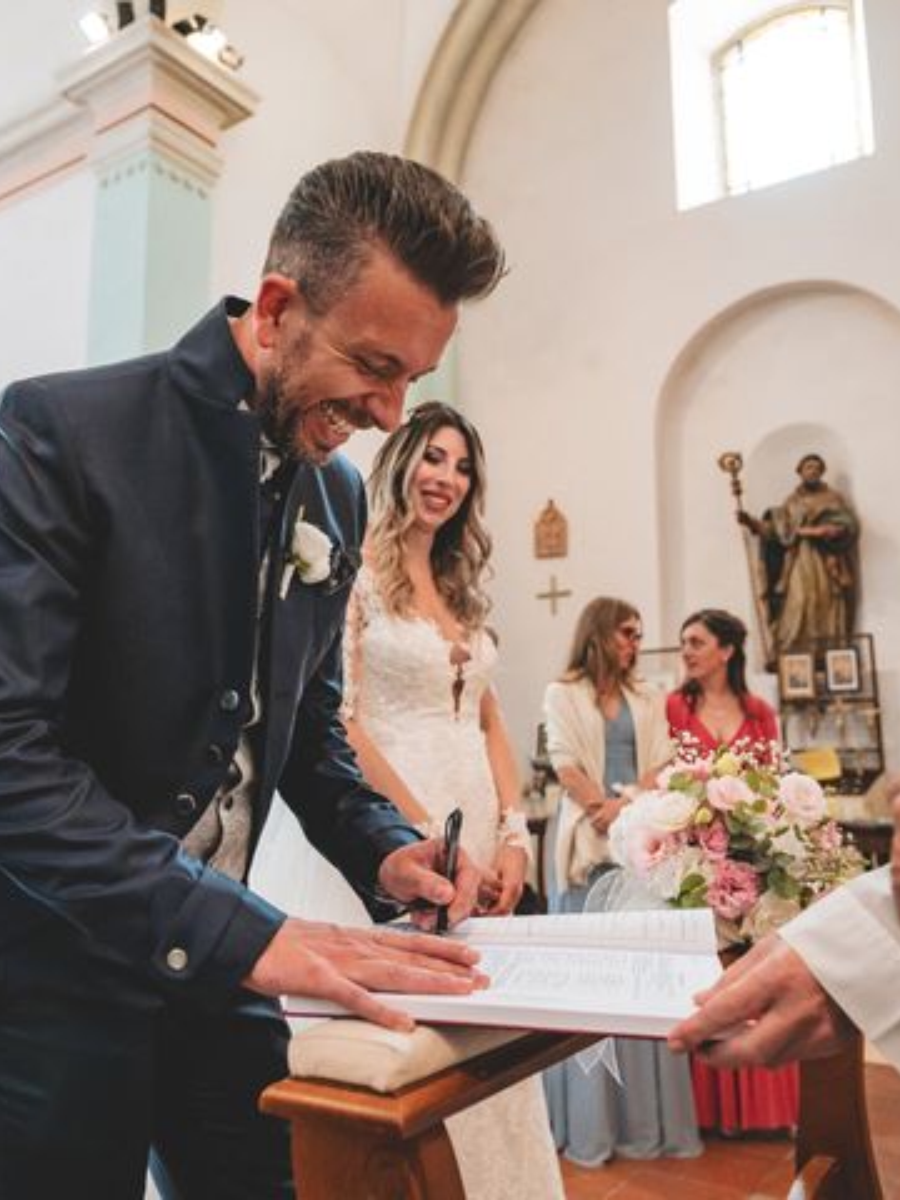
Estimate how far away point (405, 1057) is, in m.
0.887
